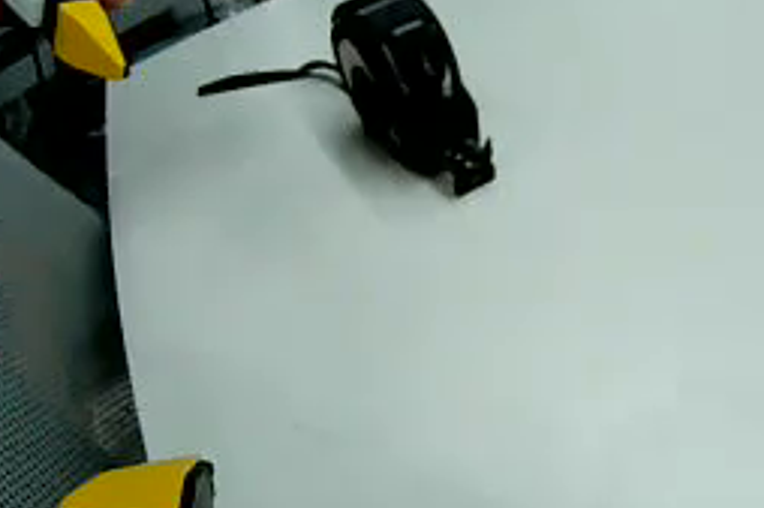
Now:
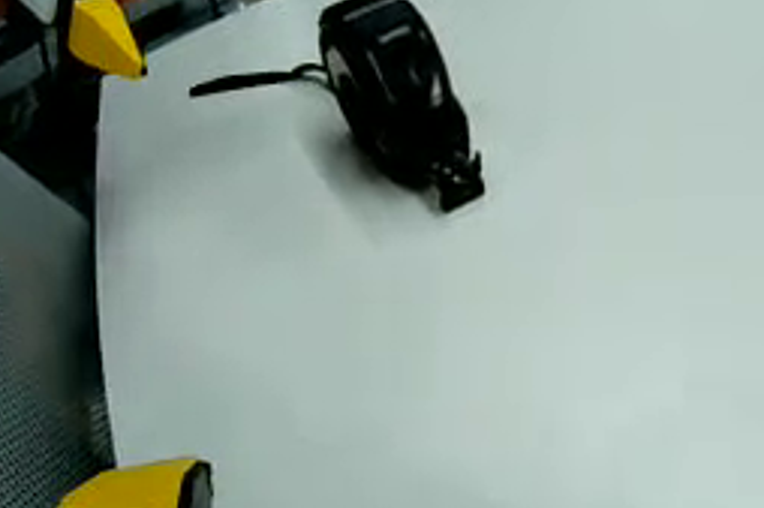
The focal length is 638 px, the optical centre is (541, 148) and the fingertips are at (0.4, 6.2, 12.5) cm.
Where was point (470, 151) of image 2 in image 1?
[480, 138]
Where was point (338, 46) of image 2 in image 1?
[351, 39]
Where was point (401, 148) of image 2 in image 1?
[413, 139]
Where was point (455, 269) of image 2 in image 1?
[460, 262]
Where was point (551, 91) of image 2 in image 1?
[554, 83]
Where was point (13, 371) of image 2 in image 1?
[26, 368]
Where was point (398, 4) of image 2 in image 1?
out of view
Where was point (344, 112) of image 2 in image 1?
[355, 106]
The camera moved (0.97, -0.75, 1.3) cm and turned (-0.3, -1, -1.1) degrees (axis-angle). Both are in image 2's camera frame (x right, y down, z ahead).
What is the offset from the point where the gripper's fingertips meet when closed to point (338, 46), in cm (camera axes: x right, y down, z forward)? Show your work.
In image 1: (351, 39)
Lens distortion: small
With the camera's turn undone = (351, 39) rotated by (0.3, 1, 1.1) degrees = (365, 33)
Shift in x = 365 - 338 = 27 px
Pixels from centre = 365 - 541 = -176 px
Depth = (focal length * move right - pixels from centre * move ahead) / shift = (638 * 0.97 - (-176) * 1.3) / 27 = (618.86 - (-228.8)) / 27 = 847.66 / 27 = 31.4 cm
Right of the camera: about -10.5 cm
Down from the camera: about -5.2 cm
From the fingertips = (right, down, depth) - fingertips = (-10.5, -5.2, 31.4) - (0.4, 6.2, 12.5) = (-10.9, -11.4, 18.9) cm
Would closing now pinch that exact spot? no
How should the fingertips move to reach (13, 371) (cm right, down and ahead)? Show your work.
In image 1: (26, 368)
Lens distortion: too large to triangulate
Depth by eye: about 20.5 cm
Right of the camera: about -24.3 cm
Down from the camera: about 10.3 cm
From the fingertips = (right, down, depth) - fingertips = (-24.3, 10.3, 20.5) - (0.4, 6.2, 12.5) = (-24.7, 4.1, 8.0) cm
Would closing now pinch that exact spot? no
